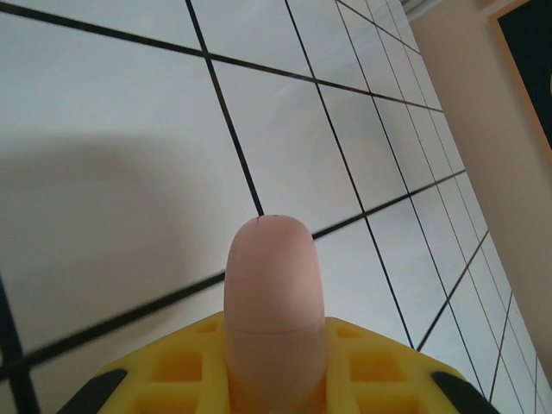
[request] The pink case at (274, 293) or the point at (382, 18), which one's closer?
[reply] Between the pink case at (274, 293) and the point at (382, 18), the nearer to the camera turns out to be the pink case at (274, 293).
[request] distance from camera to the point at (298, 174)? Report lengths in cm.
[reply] From the viewpoint of this photo, the point at (298, 174) is 19.0 cm away.
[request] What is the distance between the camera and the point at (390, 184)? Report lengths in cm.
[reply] The point at (390, 184) has a depth from the camera of 28.5 cm.
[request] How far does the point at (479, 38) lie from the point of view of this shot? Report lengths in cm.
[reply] The point at (479, 38) sits 55.9 cm from the camera.
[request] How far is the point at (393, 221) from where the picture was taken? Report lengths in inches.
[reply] Along the camera's viewing axis, the point at (393, 221) is 10.5 in out.
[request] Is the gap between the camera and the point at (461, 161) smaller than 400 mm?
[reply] No.
